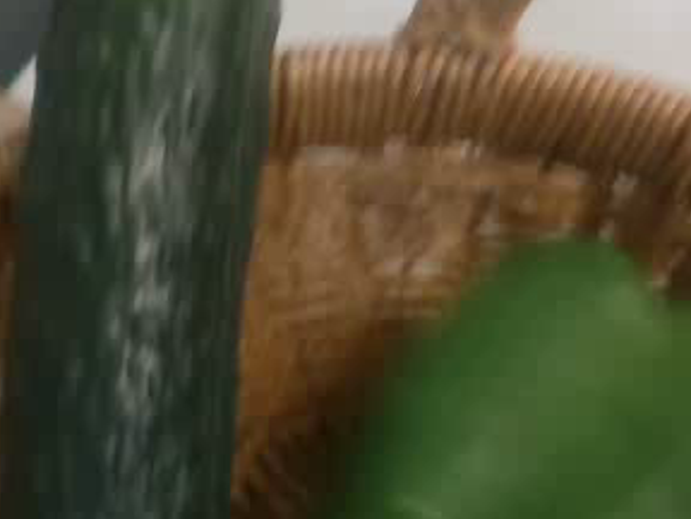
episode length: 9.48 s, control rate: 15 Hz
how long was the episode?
9.48 s
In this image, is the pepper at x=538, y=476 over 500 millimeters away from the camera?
no
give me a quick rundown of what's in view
A close-up of a brown woven basket with a thick wrapped rim. A long dark green cucumber stands upright on the left, and a smooth, brighter green object, possibly a pepper, is at the lower right. The background above the rim is pale.
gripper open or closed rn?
Can't tell, no gripper visible
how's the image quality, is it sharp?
No, the image is blurry, especially at the lower right.
